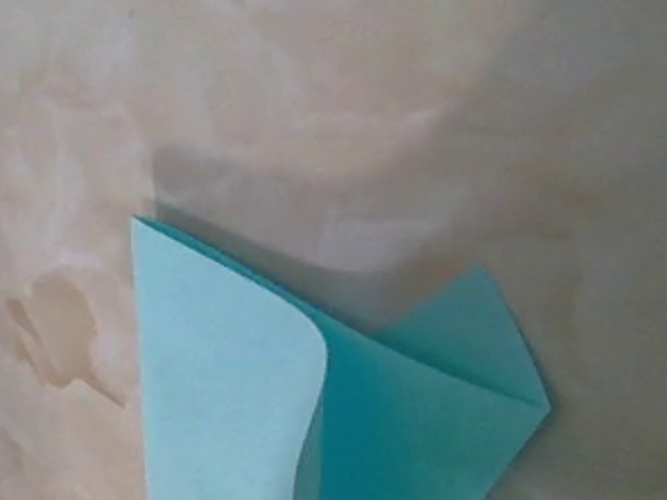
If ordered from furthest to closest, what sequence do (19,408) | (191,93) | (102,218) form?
(19,408)
(102,218)
(191,93)

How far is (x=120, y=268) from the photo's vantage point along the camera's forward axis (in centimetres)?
16.0

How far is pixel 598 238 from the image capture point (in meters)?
0.091

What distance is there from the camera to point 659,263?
0.088 metres

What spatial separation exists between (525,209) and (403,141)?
0.018 meters

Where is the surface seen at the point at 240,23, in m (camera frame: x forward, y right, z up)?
(0.121, -0.012, 0.029)

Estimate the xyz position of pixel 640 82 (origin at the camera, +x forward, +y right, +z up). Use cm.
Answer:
(8.4, 2.8, 1.5)

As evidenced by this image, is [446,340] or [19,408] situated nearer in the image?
[446,340]

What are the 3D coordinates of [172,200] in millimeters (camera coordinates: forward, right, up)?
(142, -26, 8)

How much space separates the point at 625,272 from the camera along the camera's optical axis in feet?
0.296

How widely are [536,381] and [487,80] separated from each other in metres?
0.033

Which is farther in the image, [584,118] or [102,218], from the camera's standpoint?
[102,218]

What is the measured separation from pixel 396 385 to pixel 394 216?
2.3 centimetres

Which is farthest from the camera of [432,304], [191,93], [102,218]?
[102,218]

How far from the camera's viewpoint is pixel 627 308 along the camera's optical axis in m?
0.091

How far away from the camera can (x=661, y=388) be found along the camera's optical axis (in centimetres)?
9.1

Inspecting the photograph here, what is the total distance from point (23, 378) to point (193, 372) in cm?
7.7

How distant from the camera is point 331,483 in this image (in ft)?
0.433

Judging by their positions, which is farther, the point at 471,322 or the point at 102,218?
the point at 102,218

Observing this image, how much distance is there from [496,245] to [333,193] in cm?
2.5

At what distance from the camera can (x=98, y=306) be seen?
17.0 centimetres

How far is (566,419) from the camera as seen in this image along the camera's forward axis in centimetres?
10.0

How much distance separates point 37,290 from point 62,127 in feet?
0.140
